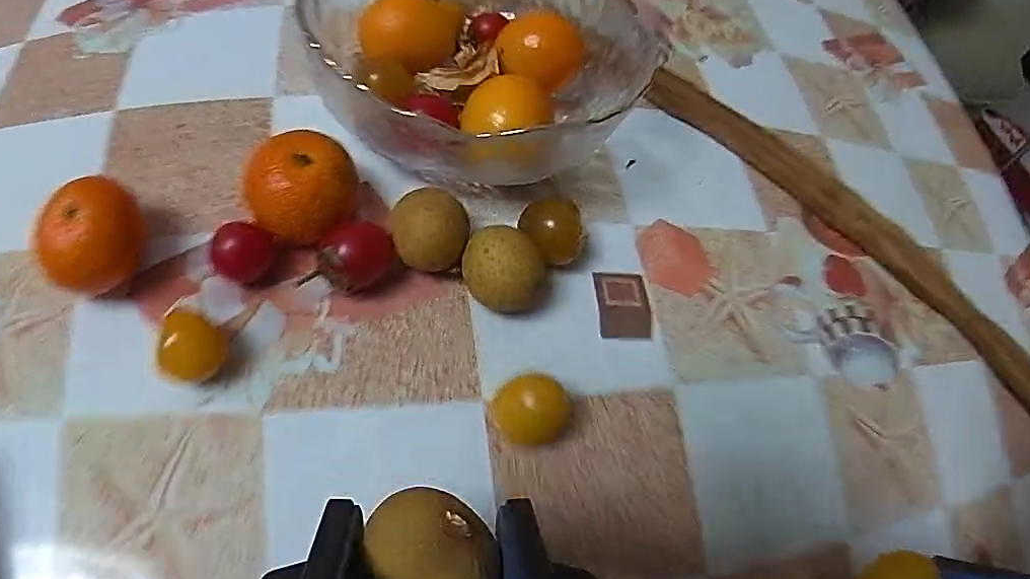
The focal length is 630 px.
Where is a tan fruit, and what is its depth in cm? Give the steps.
Pixel: (426, 220)
Edge pixels: (429, 188), (429, 272)
Size in the image = 272 - 188 = 84 px
Physical size ≈ 2.6 cm
Distance from the camera = focal length · physical size / size in the image = 630 · 2.6 / 84 = 19.5 cm
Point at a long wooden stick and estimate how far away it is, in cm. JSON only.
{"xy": [820, 193], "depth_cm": 23.4}
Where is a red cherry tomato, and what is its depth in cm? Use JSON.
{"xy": [240, 247], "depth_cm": 18.4}
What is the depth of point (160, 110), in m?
0.22
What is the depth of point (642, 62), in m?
0.20
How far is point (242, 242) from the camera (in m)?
0.18
